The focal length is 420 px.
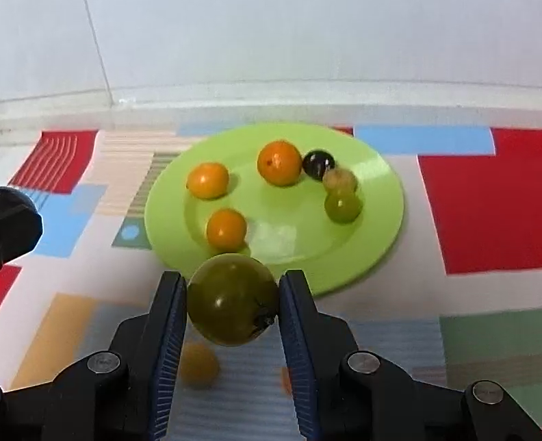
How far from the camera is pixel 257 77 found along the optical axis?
42.2 centimetres

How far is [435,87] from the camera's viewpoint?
406 millimetres

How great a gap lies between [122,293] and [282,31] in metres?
0.28

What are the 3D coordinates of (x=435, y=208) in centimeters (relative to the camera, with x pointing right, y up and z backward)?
(14.7, 0.8, -35.6)

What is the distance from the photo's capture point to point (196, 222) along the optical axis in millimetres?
358

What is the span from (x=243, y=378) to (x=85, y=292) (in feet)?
0.48

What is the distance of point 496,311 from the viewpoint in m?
0.28

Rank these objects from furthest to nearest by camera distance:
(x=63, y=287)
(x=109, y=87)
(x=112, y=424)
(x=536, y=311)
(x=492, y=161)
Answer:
(x=109, y=87) → (x=492, y=161) → (x=63, y=287) → (x=536, y=311) → (x=112, y=424)

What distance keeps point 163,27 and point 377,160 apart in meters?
0.25

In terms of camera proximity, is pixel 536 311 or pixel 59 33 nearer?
pixel 536 311

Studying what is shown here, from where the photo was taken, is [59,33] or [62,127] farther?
[62,127]

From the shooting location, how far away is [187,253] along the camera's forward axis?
32.0 cm

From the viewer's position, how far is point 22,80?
442mm

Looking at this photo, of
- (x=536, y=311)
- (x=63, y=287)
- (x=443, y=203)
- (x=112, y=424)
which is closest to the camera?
(x=112, y=424)

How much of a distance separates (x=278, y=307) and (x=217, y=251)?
215mm

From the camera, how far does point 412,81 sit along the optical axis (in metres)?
0.41

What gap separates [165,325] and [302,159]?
302 millimetres

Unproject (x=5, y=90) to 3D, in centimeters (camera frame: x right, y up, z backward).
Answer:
(-34.8, 16.4, -45.5)

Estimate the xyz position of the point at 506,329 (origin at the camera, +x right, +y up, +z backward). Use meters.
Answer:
(0.169, -0.082, -0.263)

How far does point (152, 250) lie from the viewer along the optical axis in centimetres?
34.5

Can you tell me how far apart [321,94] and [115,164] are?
0.773ft

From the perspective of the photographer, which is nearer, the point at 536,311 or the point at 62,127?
the point at 536,311

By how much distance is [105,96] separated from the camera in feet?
1.48
